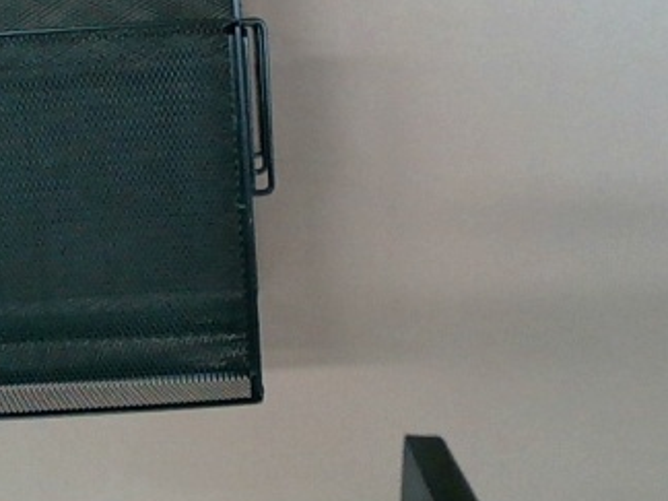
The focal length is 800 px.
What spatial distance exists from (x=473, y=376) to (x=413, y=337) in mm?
53

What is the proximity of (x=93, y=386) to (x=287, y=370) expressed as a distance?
0.183m

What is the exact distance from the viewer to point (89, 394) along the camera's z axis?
0.421m

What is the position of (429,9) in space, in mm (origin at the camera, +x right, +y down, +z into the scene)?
(63, -159, 524)

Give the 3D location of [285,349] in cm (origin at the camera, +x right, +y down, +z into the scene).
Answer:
(-3.6, 7.0, 57.9)

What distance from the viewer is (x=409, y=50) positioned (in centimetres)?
53.0

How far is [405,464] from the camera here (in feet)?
0.502

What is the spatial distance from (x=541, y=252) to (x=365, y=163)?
13.8 centimetres

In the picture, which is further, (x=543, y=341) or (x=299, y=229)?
(x=543, y=341)

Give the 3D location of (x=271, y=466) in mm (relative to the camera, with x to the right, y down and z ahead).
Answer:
(-48, 158, 604)

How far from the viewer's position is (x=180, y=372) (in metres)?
0.444

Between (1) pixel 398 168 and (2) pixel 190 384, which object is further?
(1) pixel 398 168

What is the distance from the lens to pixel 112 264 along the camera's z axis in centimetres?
54.0

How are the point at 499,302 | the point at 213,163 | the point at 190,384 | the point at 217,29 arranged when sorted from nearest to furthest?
the point at 217,29
the point at 190,384
the point at 213,163
the point at 499,302

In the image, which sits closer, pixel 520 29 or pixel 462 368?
pixel 520 29

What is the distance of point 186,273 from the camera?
0.547m

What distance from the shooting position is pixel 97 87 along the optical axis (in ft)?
1.661

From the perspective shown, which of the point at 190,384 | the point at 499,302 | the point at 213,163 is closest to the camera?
the point at 190,384

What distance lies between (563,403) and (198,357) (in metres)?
0.284

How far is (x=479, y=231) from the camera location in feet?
1.869

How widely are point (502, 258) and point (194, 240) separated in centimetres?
21.3

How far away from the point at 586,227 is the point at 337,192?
17.4 cm

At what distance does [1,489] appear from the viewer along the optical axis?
0.588 meters
